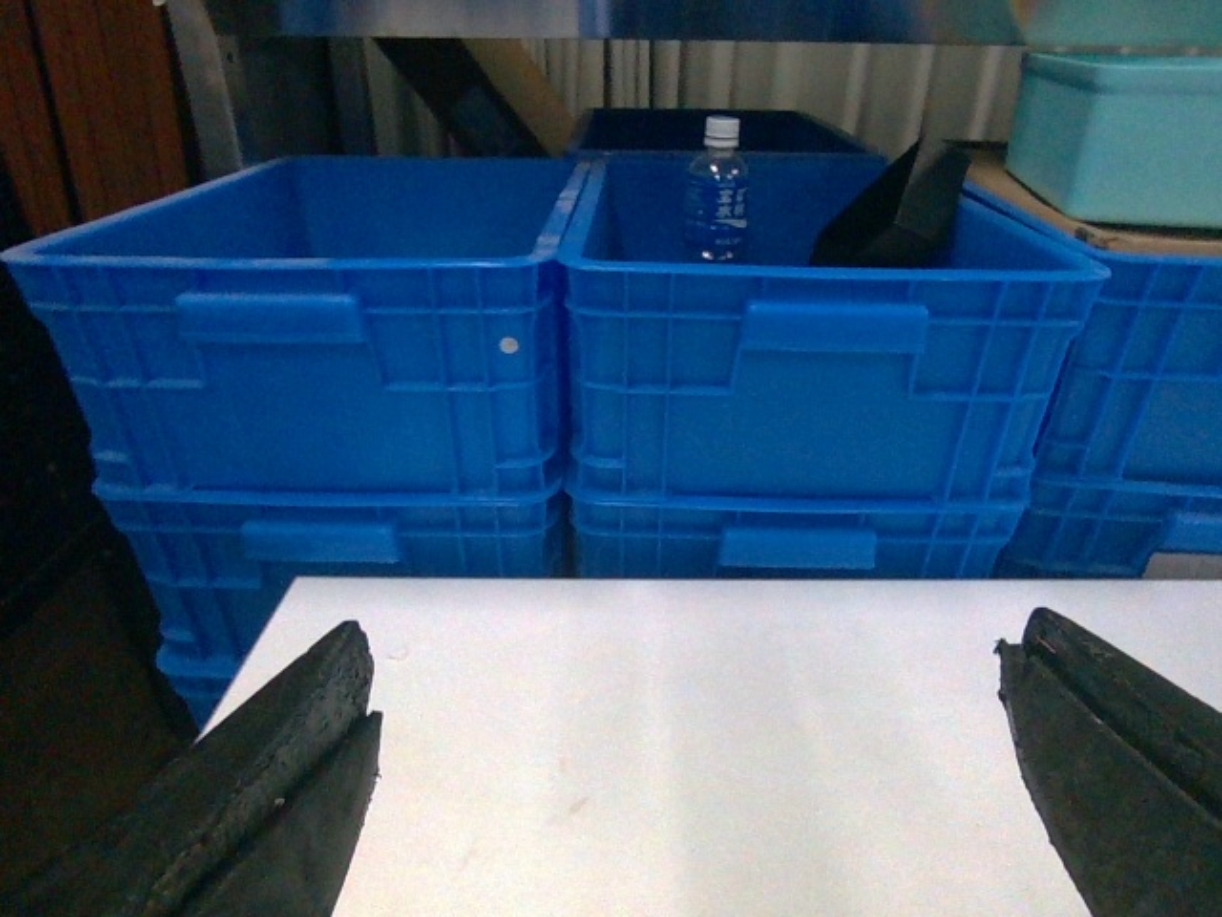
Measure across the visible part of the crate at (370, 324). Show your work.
Physical size ≈ 30.0 cm
Edge pixels: (41, 318), (557, 328)
Apparent size = √((557 − 41)² + (328 − 318)²) = 516 px
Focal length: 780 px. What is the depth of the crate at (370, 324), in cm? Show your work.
Depth = focal length × physical size / apparent size = 780 × 30.0 / 516 = 45.3 cm
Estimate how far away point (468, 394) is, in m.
0.471
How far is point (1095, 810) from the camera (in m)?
0.088
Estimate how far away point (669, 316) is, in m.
0.446
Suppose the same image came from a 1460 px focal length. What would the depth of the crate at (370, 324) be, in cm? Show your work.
Depth = focal length × physical size / apparent size = 1460 × 30.0 / 516 = 84.9 cm
